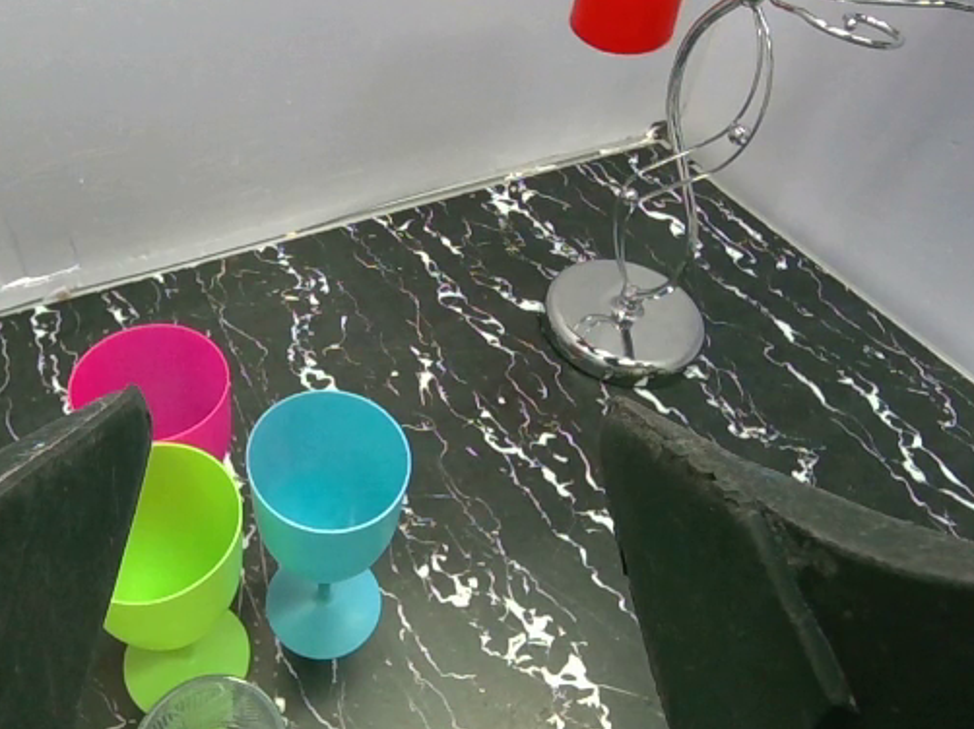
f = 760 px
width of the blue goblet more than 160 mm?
No
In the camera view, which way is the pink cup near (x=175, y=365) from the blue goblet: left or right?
Left
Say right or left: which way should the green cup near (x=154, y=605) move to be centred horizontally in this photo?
Right
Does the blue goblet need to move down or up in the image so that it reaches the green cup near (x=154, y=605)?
Down
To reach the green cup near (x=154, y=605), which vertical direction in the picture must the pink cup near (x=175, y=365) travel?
Down
